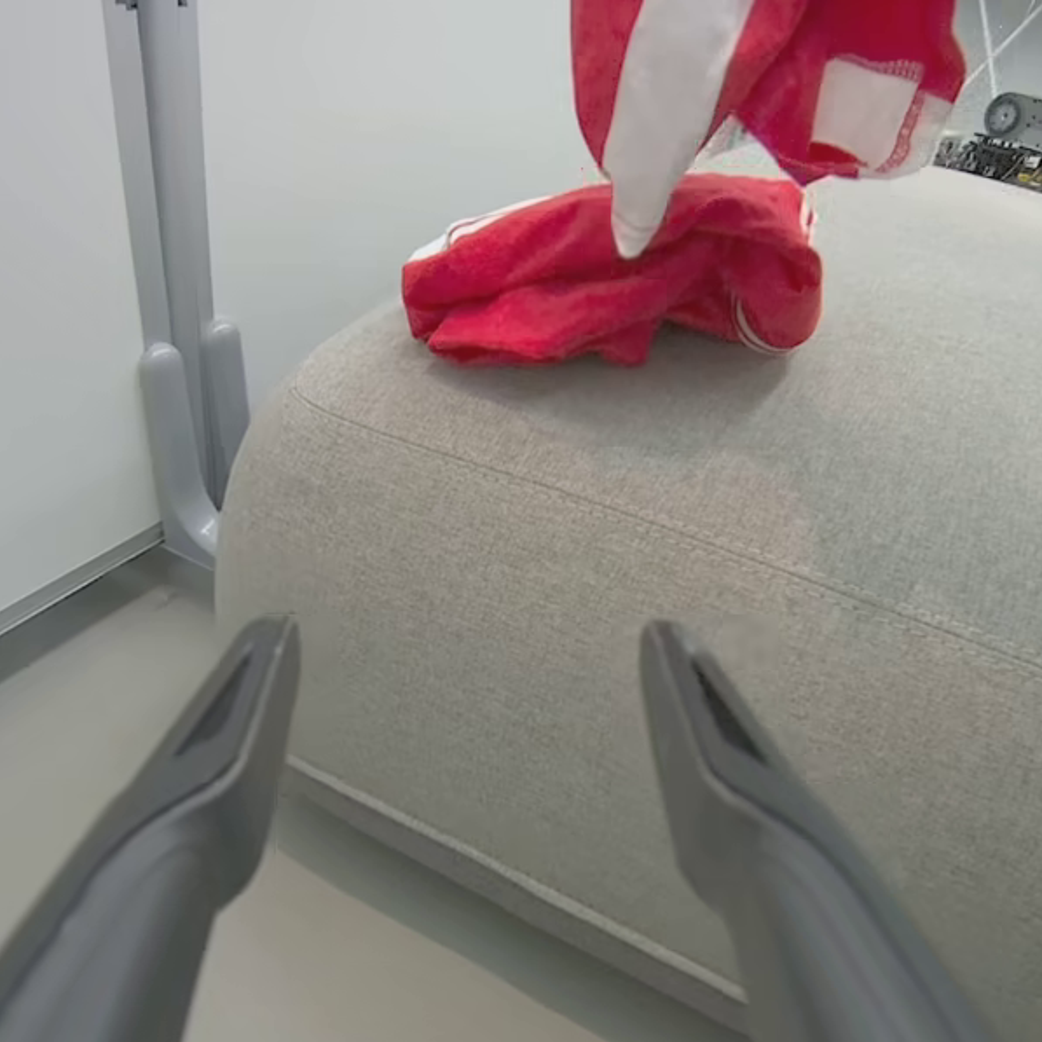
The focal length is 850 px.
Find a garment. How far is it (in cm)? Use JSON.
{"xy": [524, 294], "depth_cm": 38.9}
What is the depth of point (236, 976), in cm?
51.3
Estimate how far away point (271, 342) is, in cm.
79.6
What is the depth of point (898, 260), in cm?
58.5
